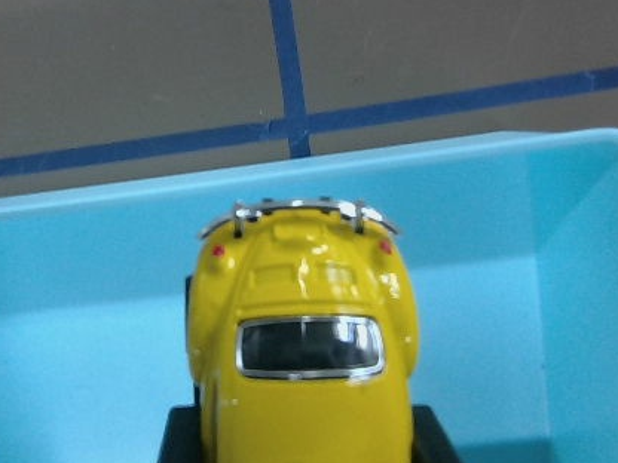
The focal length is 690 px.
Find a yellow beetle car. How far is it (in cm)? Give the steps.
Pixel: (302, 342)
Endpoints: (192, 376), (407, 376)
Apparent span = 407 - 192 = 215 px
True span ≈ 4.4 cm
Depth = focal length * true span / apparent span = 690 * 4.4 / 215 = 14.1 cm
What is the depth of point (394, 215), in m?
0.332
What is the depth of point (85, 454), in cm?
36.9
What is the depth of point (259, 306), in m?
0.134
